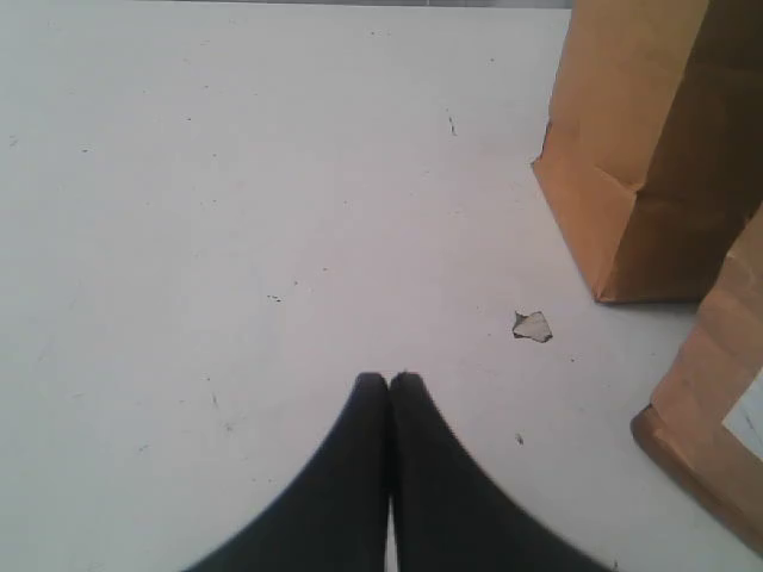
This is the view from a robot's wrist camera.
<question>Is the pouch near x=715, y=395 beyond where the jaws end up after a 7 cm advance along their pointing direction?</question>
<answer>Yes.</answer>
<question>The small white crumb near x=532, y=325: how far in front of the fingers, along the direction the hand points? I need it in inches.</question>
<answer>Looking down the gripper's axis, the fingertips are behind the small white crumb near x=532, y=325 by 7.1 in.</answer>
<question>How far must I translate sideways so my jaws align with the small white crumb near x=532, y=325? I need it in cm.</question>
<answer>The arm's lateral step to align the jaws with the small white crumb near x=532, y=325 is 8.0 cm to the right.</answer>
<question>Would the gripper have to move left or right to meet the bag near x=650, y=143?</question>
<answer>To line up with the bag near x=650, y=143, the gripper must shift right.</answer>
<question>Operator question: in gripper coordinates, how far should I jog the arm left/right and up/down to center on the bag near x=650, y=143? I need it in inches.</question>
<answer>Aligning the claw with the bag near x=650, y=143 in the tool frame takes 4.4 in to the right and 1.2 in up.</answer>
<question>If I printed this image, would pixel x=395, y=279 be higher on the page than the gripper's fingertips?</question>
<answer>Yes.</answer>
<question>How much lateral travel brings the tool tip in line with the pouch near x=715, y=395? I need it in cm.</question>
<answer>Lining my fingers up with the pouch near x=715, y=395 takes a sideways move of 12.1 cm to the right.</answer>
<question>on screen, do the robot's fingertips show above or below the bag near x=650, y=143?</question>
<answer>In the image, the robot's fingertips are below the bag near x=650, y=143.</answer>
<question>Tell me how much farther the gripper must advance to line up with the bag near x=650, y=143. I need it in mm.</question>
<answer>The axial distance from the jaws to the bag near x=650, y=143 is 150 mm.</answer>
